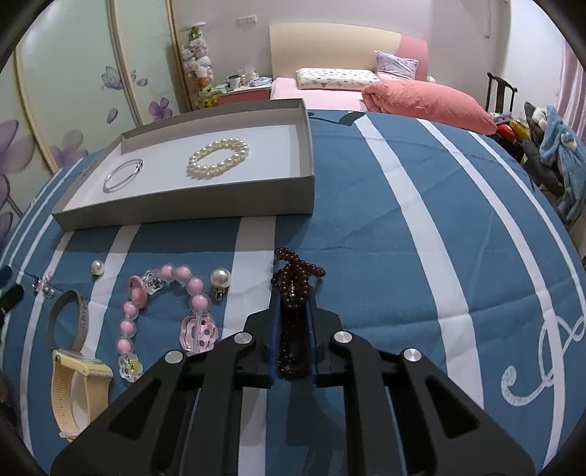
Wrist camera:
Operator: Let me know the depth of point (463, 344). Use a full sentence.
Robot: The depth of point (463, 344) is 98 millimetres.
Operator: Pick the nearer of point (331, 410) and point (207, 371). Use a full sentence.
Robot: Looking at point (331, 410) and point (207, 371), the camera sits closer to point (207, 371).
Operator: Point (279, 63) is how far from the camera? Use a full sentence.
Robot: The range from the camera to point (279, 63) is 1561 millimetres.
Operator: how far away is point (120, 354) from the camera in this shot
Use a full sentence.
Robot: The z-distance from the camera to point (120, 354) is 100 millimetres.
